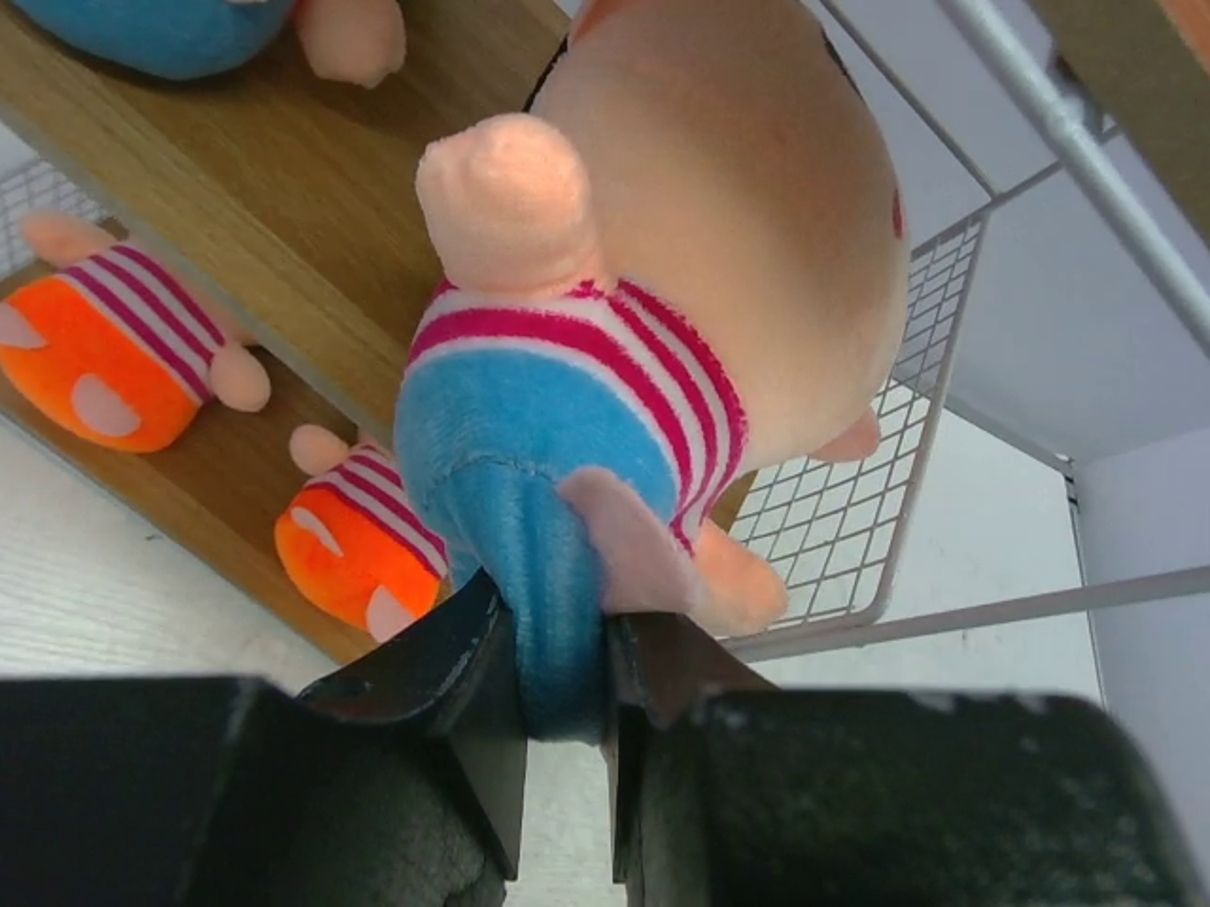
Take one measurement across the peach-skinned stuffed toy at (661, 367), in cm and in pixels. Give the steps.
Actual size ~ 8.5 cm
Endpoints: (410, 355), (884, 379)
Apparent size = sqrt((884 - 410)**2 + (379 - 355)**2) = 475 px
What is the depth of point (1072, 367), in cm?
78.7
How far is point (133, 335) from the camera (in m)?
0.319
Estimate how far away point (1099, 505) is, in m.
0.927
